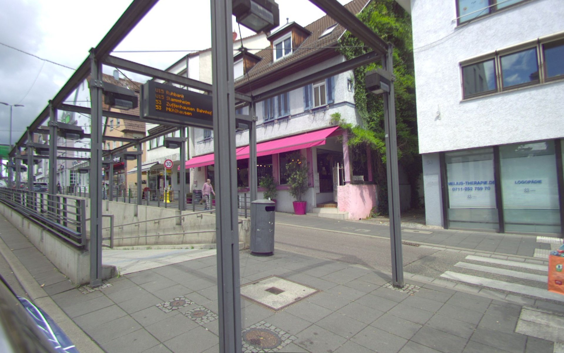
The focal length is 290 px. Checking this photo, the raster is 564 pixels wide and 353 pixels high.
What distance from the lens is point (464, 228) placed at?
925 cm

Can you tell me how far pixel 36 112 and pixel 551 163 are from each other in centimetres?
1358

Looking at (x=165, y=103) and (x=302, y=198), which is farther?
(x=302, y=198)

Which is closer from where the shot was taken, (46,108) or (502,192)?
(46,108)

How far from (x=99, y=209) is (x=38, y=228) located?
7.44 metres

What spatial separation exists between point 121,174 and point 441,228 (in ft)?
100

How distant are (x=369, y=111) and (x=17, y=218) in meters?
13.3

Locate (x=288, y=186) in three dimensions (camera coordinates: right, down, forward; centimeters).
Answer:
(54, 50, 1447)

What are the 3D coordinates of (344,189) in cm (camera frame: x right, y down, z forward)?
(287, 57, 1252)

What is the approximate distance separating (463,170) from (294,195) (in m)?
7.27

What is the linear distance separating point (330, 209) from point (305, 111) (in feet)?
15.5

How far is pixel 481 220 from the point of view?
9.33 metres

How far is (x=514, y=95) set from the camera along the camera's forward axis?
848 cm

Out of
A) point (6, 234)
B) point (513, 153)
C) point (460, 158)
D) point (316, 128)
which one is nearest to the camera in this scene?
point (6, 234)

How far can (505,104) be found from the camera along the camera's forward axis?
863 centimetres

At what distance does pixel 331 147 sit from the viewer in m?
15.5

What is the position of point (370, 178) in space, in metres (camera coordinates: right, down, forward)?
(4.35, 0.13, 13.68)

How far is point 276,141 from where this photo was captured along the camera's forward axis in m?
14.5

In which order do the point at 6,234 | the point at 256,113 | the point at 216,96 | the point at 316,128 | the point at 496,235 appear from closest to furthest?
the point at 216,96 < the point at 256,113 < the point at 6,234 < the point at 496,235 < the point at 316,128

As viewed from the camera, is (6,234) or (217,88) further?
(6,234)

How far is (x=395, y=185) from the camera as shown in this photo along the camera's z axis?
13.2ft

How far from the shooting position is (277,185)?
15070 millimetres

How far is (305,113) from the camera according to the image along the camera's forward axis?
14.1 metres
